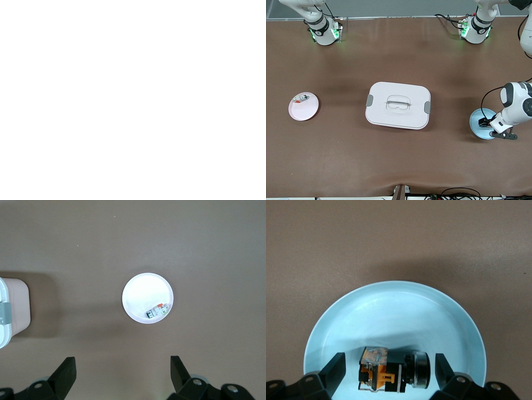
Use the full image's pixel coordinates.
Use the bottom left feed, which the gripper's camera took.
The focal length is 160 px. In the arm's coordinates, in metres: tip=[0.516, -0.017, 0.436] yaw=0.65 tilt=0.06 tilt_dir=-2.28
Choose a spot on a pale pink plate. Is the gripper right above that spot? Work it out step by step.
Pale pink plate: pixel (141, 293)
Where the gripper would land: (137, 302)
Error right in the image ≈ 0.015 m
Error up in the image ≈ 0.030 m
Image right, in the arm's axes = (cos(yaw), sin(yaw)) = (cos(0.65), sin(0.65)) = (0.796, 0.605)
Image up, in the arm's axes = (-sin(yaw), cos(yaw)) = (-0.605, 0.796)
Move = error right · image right + error up · image up = 0.015 · (0.796, 0.605) + 0.030 · (-0.605, 0.796) = (-0.006, 0.033) m
Goal = tip + move = (0.516, -0.017) + (-0.006, 0.033) = (0.510, 0.016) m
Distance to move = √((-0.006)² + 0.033²) = 0.034 m
Lined up (within 0.02 m)? 0.034 ≥ 0.02, so no
